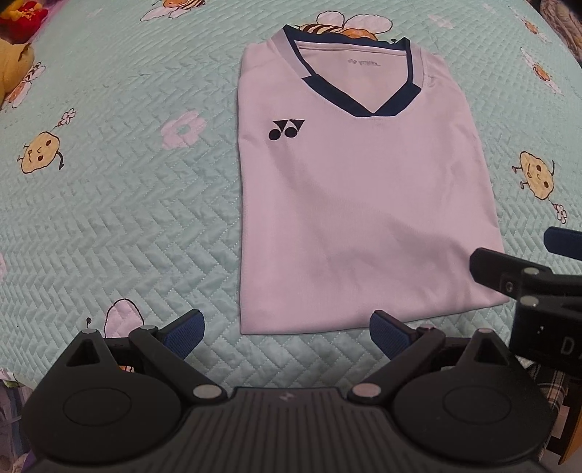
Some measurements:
The range from the camera to the shirt at column 363, row 203 is 24.5 cm.
The bedspread at column 127, row 226 sits 23.9 cm from the camera.
The Euclidean distance from the small dark logo at column 286, row 129 to the shirt at column 363, row 203 measures 10.7 cm.
The distance between the lens and the small dark logo at column 286, row 129 is 25.6 cm.
The scene depth at the spot at column 284, row 73 is 27.1 cm.
The direct distance between the spot at column 243, row 91 and the bedspread at column 127, row 226 works out to 19.0 cm.
In this image, the depth of the spot at column 301, row 272 is roughly 23.4 cm.
The distance from the camera to the spot at column 111, row 172 is 24.9 cm.
